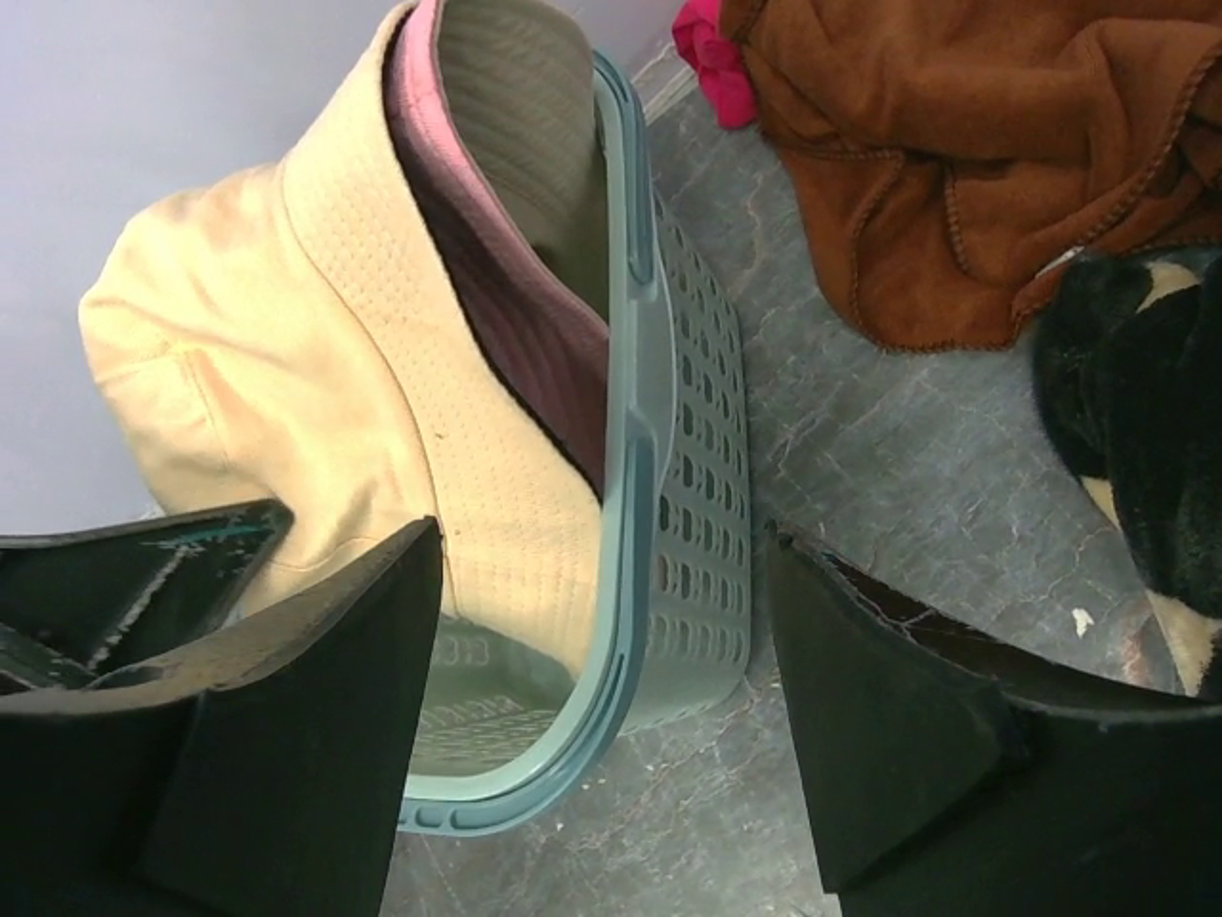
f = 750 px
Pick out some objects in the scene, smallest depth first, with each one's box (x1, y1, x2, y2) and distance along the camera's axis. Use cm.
cream fabric garment: [80, 4, 600, 672]; 22.7 cm
green plastic laundry basket: [399, 55, 750, 837]; 32.6 cm
brown fleece garment: [722, 0, 1222, 352]; 34.7 cm
bright pink cloth: [672, 0, 756, 130]; 42.3 cm

